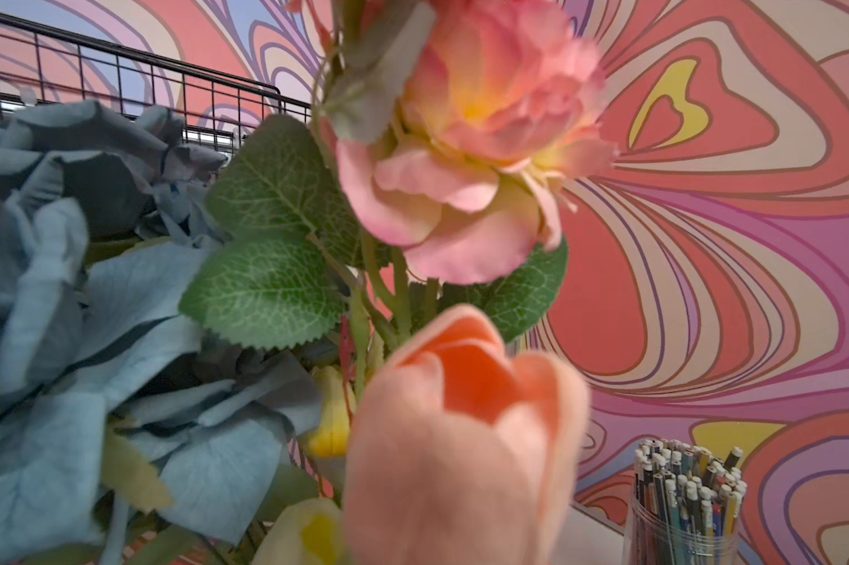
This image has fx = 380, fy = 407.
Fingertips: closer than 3cm to the pink tulip at <459, 505>?
nope

